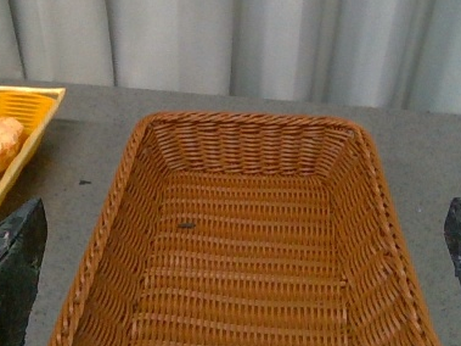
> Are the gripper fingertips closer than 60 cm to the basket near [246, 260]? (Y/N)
Y.
